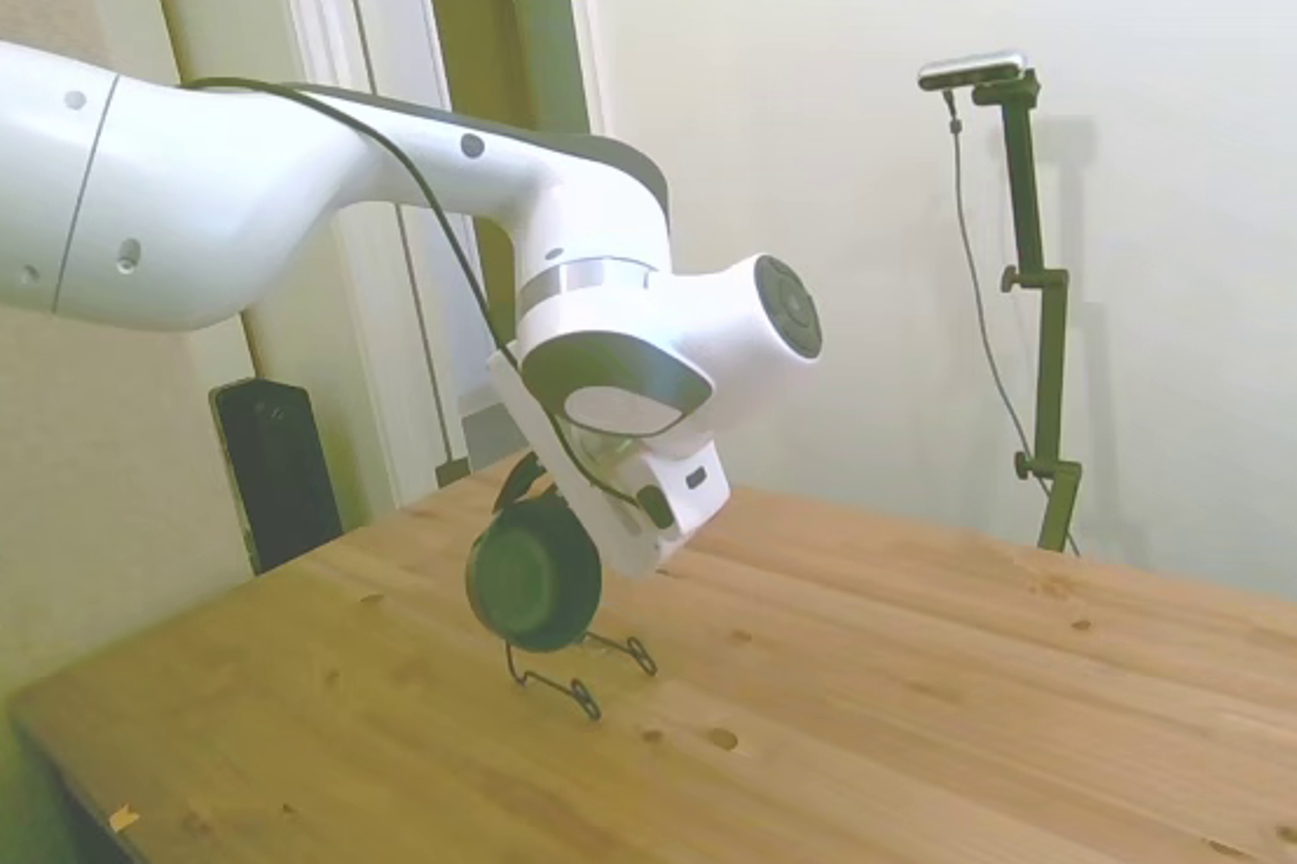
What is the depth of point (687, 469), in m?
0.628
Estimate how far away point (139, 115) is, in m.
0.381
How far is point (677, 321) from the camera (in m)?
0.508
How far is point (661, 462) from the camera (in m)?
0.610
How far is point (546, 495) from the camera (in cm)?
71.3
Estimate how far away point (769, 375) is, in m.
0.537
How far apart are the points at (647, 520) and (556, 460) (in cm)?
9.2
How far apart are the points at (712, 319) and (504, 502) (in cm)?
31.4
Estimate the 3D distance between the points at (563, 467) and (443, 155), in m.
0.262
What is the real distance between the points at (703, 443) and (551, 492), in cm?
15.8
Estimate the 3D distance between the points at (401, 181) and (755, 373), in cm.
22.6
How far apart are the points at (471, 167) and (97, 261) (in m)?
0.202
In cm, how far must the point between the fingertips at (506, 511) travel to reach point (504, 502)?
2.4
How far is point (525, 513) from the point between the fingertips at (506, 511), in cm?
3.8
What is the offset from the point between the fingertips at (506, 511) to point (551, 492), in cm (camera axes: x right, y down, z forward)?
4.5, -2.5, -5.8
